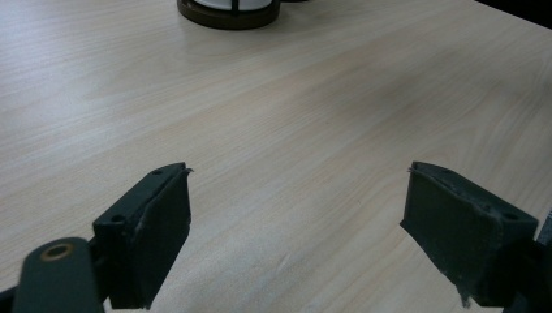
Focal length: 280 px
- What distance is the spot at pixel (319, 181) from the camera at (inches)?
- The spot at pixel (319, 181) sits about 6.4 in away.
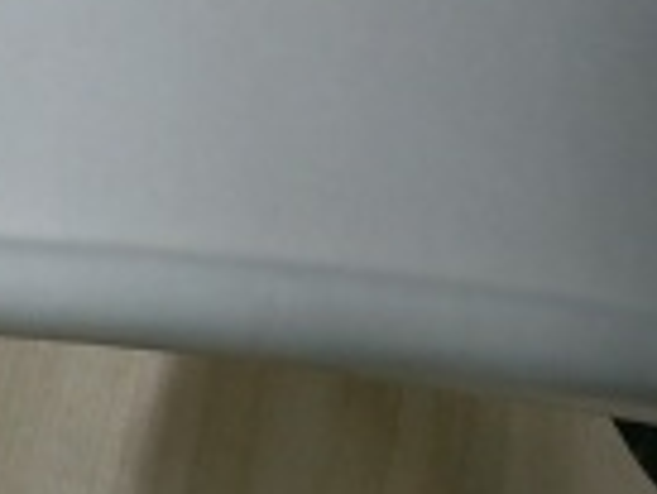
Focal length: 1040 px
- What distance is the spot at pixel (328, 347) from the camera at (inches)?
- The spot at pixel (328, 347) sits about 2.0 in away.
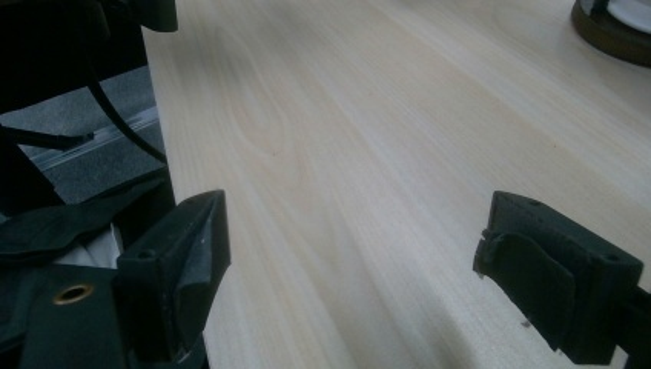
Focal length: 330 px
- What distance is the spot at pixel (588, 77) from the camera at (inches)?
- The spot at pixel (588, 77) sits about 7.5 in away.
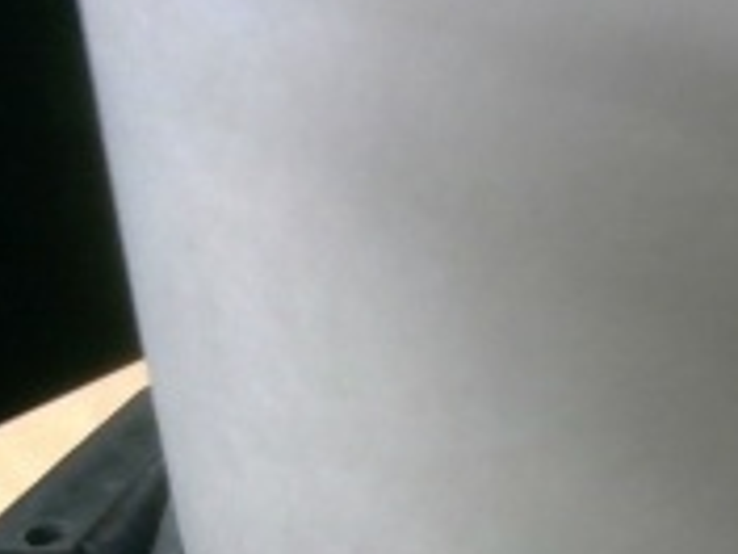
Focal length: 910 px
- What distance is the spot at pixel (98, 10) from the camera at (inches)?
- The spot at pixel (98, 10) sits about 2.2 in away.
